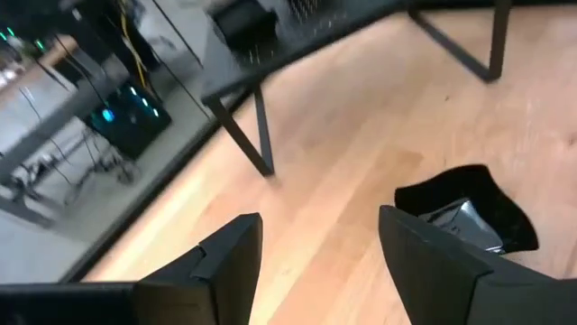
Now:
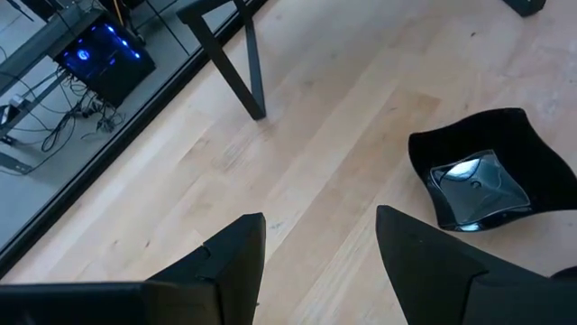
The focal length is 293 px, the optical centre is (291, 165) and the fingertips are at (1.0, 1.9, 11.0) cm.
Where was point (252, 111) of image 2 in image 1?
[261, 169]
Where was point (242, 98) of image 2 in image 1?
[251, 158]
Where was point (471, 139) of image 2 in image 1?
[448, 190]
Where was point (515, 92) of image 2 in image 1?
[484, 148]
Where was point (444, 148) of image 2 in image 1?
[425, 199]
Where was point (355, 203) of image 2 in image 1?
[354, 249]
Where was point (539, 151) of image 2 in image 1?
[501, 200]
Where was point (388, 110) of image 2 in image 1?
[378, 166]
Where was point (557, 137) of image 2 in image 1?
[522, 186]
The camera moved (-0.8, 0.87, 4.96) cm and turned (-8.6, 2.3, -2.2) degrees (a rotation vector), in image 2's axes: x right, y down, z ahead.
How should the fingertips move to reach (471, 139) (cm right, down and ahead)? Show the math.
Same point in image 1: (448, 190)
Lens distortion: small
With the camera's turn undone = (448, 190) rotated by (8.6, -2.3, 2.2) degrees = (433, 152)
Disparity in x = 433 - 471 = -38 px
Pixels from centre = 433 - 291 = 142 px
Depth = (focal length * move right - pixels from centre * move ahead) / disparity = (293 * (-0.8) - 142 * 4.96) / (-38) = (-234.4 - 704.32) / (-38) = -938.72 / (-38) = 24.7 cm
Right of the camera ~ 15.4 cm
Down from the camera ~ -2.2 cm
From the fingertips = (right, down, depth) - fingertips = (15.4, -2.2, 24.7) - (1.0, 1.9, 11.0) = (14.4, -4.1, 13.7) cm
Between the fingers? no
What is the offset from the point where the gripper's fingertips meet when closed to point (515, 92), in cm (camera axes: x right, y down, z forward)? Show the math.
Same point in image 1: (484, 148)
Lens distortion: small
With the camera's turn undone = (484, 148) rotated by (8.6, -2.3, 2.2) degrees = (472, 111)
Disparity in x = 472 - 515 = -43 px
Pixels from centre = 472 - 291 = 181 px
Depth = (focal length * move right - pixels from centre * move ahead) / disparity = (293 * (-0.8) - 181 * 4.96) / (-43) = (-234.4 - 897.76) / (-43) = -1132.16 / (-43) = 26.3 cm
Right of the camera ~ 20.4 cm
Down from the camera ~ -6.6 cm
From the fingertips = (right, down, depth) - fingertips = (20.4, -6.6, 26.3) - (1.0, 1.9, 11.0) = (19.4, -8.5, 15.3) cm
Between the fingers? no
